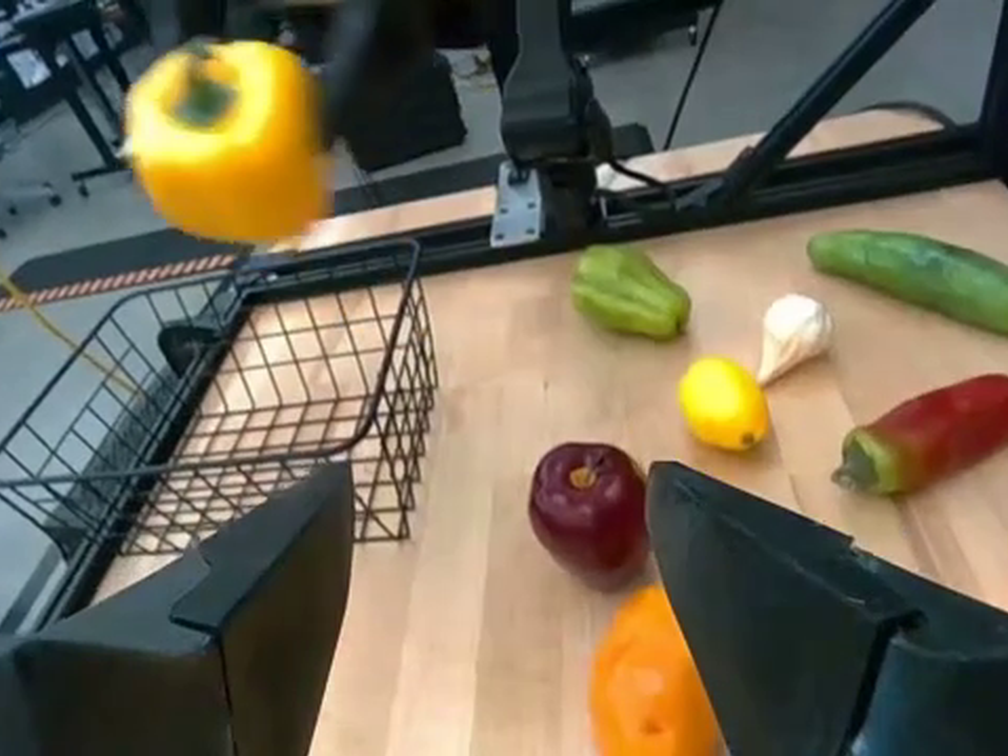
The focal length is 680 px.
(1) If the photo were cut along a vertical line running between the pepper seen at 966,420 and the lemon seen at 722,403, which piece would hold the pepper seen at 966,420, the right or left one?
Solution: right
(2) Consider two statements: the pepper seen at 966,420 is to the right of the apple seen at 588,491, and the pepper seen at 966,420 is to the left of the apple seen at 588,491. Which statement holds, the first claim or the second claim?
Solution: the first claim
